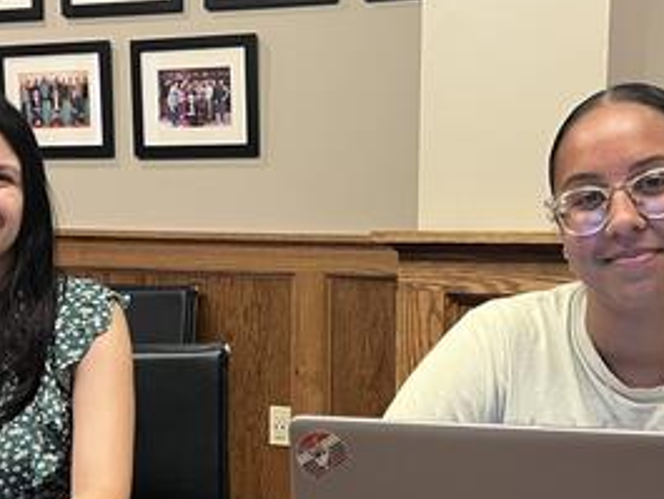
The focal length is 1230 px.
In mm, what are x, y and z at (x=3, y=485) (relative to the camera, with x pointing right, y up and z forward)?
(-441, -316, 1622)

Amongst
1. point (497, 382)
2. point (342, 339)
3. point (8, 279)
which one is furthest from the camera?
point (342, 339)

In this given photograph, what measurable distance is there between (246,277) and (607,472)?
2.65m

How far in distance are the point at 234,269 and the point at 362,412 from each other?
0.53m

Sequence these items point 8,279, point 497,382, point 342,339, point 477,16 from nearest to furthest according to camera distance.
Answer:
point 497,382
point 8,279
point 477,16
point 342,339

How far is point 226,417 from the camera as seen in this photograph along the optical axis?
5.33 feet

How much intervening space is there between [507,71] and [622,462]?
1.74m

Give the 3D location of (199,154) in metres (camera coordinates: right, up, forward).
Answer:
(-0.37, 0.26, 3.45)

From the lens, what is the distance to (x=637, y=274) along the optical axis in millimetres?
1341

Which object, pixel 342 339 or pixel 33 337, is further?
pixel 342 339

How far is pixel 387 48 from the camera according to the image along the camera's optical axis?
10.6 feet

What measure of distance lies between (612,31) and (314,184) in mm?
1158

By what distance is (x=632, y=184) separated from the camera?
53.0 inches

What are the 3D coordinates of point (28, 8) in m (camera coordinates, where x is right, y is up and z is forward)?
(-0.87, 0.69, 3.60)

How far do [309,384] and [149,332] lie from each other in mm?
616

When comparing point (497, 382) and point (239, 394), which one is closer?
point (497, 382)

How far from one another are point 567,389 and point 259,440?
6.64 ft

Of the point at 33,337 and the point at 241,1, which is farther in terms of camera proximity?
the point at 241,1

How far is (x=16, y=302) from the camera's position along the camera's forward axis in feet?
5.64

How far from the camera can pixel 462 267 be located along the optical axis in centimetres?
248

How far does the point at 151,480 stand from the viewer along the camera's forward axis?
1.63 metres

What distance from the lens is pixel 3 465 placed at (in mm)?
1625

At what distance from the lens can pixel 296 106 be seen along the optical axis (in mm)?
3346
